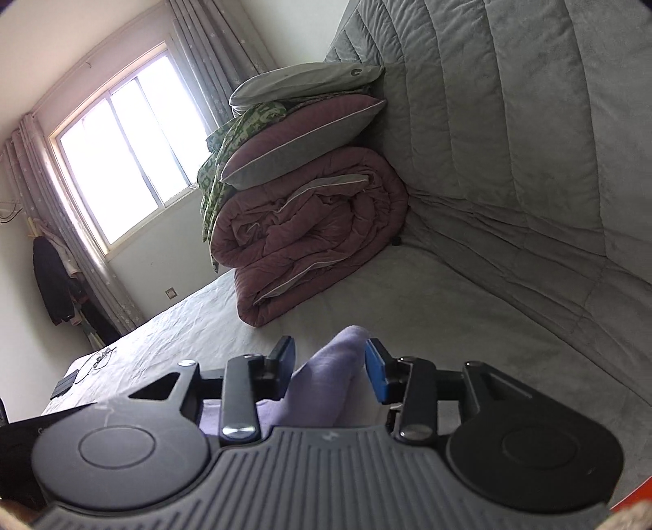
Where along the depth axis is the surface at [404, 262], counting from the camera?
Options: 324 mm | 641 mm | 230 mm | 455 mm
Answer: 641 mm
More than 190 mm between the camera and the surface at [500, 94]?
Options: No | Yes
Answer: Yes
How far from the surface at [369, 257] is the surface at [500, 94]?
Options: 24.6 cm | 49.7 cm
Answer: 49.7 cm
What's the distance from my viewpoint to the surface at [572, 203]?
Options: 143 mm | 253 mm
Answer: 253 mm
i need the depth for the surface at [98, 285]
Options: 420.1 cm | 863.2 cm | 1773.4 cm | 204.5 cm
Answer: 204.5 cm
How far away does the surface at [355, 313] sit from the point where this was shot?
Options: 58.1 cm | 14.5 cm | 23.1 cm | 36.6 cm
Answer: 58.1 cm
